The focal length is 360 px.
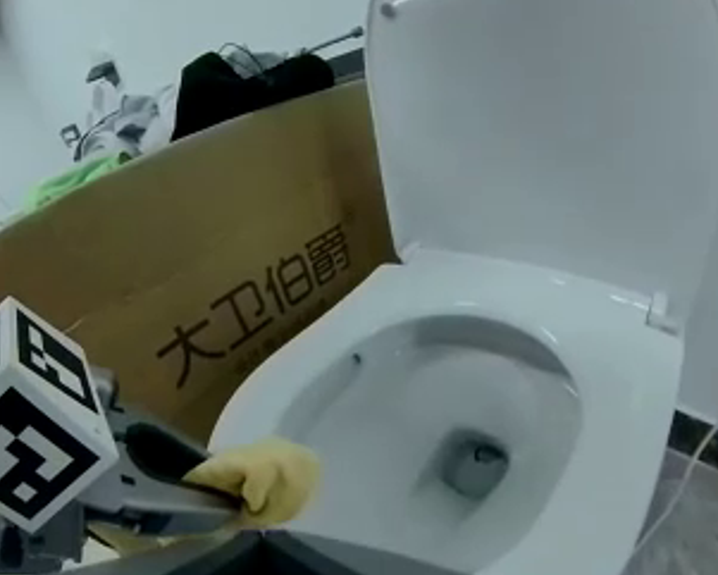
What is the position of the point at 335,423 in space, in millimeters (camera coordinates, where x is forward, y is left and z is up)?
(407, 24, -159)

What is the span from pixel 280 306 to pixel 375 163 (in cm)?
29.1

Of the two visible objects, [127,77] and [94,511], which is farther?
[127,77]

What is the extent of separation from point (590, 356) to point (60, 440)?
38.6 cm

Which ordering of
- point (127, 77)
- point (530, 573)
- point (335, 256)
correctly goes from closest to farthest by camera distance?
point (530, 573)
point (335, 256)
point (127, 77)

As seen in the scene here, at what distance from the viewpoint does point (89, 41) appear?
1221 millimetres

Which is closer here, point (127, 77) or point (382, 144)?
point (382, 144)

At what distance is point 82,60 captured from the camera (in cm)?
135.3

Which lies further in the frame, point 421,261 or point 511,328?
point 421,261

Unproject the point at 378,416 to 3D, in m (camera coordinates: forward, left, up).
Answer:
(0.449, -0.029, -0.163)

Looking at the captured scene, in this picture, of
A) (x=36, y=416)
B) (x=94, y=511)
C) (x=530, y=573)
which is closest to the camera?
(x=36, y=416)

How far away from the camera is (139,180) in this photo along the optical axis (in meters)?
0.333

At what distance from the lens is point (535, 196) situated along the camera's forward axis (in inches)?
14.74

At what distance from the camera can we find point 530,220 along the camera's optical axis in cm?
38.9

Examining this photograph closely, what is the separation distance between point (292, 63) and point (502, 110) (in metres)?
0.294

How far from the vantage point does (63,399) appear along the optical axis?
11.1 centimetres

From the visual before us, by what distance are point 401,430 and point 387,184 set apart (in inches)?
12.61

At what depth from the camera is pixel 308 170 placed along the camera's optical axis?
1.659ft

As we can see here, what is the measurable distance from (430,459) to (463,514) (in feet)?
0.280

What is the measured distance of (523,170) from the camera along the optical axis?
0.371 m

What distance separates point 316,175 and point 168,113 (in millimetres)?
231

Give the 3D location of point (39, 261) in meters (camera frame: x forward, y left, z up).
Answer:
(0.265, 0.302, 0.040)

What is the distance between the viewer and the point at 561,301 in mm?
361
